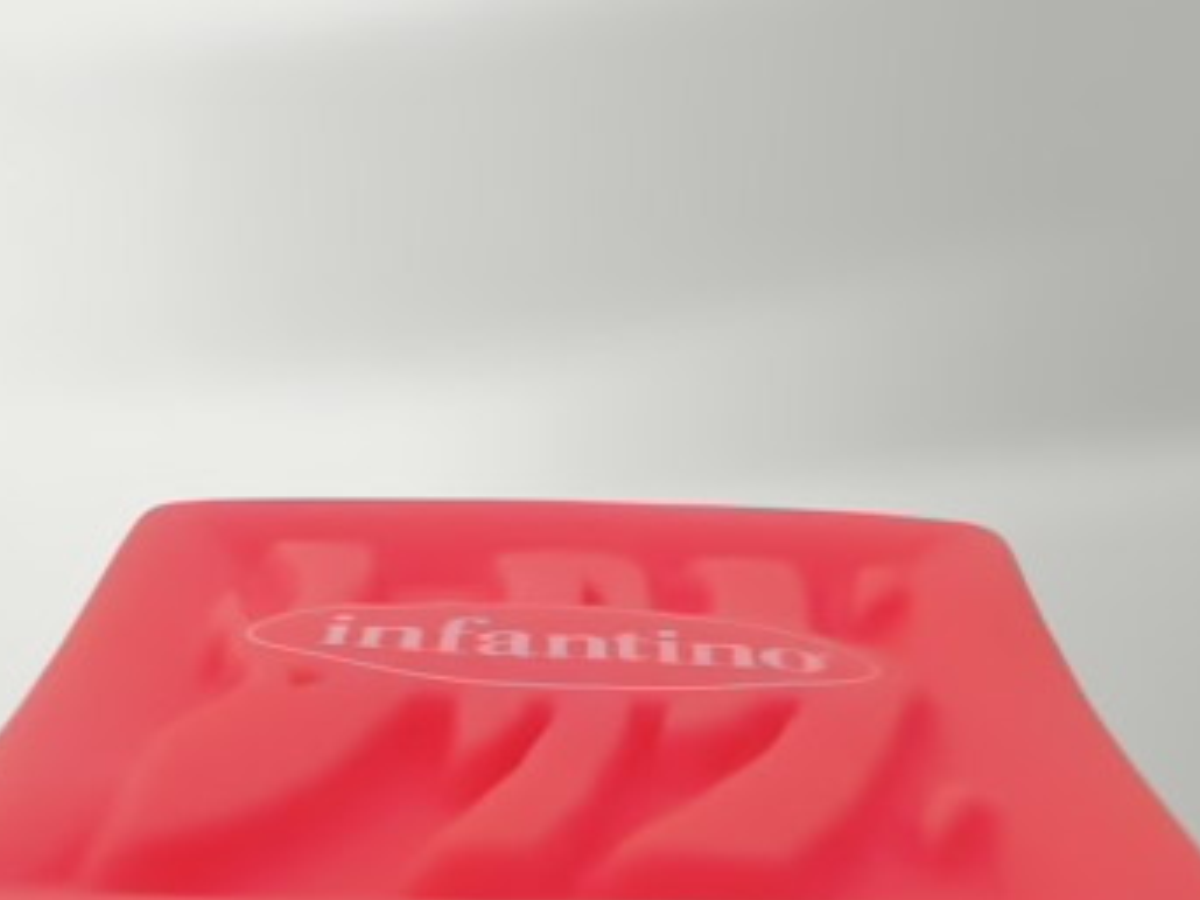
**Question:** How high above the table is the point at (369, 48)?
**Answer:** 0 mm

